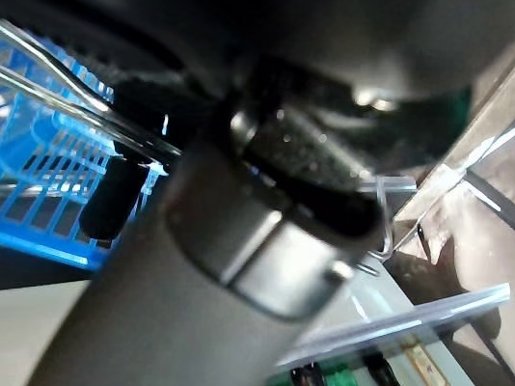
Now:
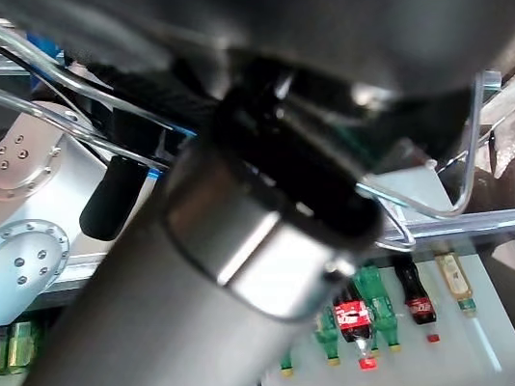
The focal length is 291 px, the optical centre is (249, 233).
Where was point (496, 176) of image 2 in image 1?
[433, 262]
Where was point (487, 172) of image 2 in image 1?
[424, 259]
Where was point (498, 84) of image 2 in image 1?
[413, 186]
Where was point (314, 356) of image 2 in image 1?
out of view
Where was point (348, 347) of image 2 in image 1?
out of view
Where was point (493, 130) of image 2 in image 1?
[419, 223]
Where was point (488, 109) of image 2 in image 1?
[411, 206]
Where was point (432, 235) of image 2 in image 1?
[398, 331]
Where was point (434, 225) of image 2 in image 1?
[397, 319]
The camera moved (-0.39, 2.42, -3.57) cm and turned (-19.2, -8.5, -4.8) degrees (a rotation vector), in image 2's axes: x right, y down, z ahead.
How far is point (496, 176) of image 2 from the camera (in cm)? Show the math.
Same point in image 1: (433, 262)
Lens distortion: small
With the camera's turn undone = (433, 262) rotated by (19.2, 8.5, 4.8) degrees = (505, 180)
Disparity in x = 505 - 496 = 9 px, too small to triangulate
Depth by eye ≈ 104.1 cm
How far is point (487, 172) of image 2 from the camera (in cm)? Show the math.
Same point in image 1: (424, 259)
Lens distortion: small
With the camera's turn undone = (424, 259) rotated by (19.2, 8.5, 4.8) degrees = (495, 176)
Disparity in x = 495 - 487 = 8 px, too small to triangulate
Depth by eye ≈ 106.1 cm
